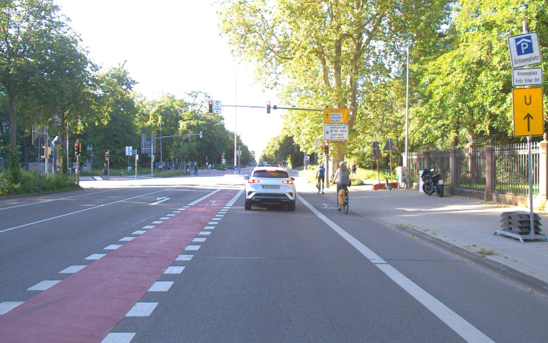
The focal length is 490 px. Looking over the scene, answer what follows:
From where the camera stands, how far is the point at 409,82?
117ft

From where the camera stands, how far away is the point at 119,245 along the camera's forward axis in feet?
30.9

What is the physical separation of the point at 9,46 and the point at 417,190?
2287 centimetres

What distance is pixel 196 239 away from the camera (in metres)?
10.3

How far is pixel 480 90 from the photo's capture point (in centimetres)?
1768

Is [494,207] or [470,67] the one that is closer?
[494,207]

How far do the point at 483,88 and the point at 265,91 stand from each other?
70.0 ft

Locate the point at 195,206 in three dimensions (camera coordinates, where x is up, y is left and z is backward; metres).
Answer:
(-1.23, 2.92, -18.21)

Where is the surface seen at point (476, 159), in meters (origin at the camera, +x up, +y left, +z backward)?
(0.46, -8.28, -20.16)

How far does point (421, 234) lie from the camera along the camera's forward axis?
11.3m

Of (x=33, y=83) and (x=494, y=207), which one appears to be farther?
(x=33, y=83)

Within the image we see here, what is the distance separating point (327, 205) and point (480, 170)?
248 inches

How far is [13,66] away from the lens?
2389cm

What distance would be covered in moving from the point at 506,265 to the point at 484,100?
11.3 metres

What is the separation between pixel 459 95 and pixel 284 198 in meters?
8.31

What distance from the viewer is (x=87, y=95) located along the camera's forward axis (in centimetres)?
3131

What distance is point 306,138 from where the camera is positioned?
3655cm

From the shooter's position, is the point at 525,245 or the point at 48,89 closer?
the point at 525,245

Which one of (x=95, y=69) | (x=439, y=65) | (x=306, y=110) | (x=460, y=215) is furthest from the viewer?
(x=306, y=110)

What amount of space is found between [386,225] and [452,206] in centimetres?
482

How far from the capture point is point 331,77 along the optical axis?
43.7 meters

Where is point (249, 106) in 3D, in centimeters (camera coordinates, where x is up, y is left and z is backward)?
(444, 178, -3549)

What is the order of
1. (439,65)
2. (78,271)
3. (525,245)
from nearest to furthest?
1. (78,271)
2. (525,245)
3. (439,65)
